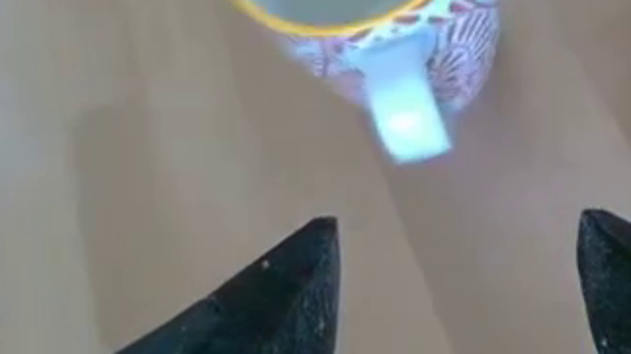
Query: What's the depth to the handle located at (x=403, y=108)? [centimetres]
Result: 17.0 centimetres
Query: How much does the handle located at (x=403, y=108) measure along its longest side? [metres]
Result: 0.032 metres
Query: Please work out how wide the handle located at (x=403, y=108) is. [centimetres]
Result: 1.7 centimetres
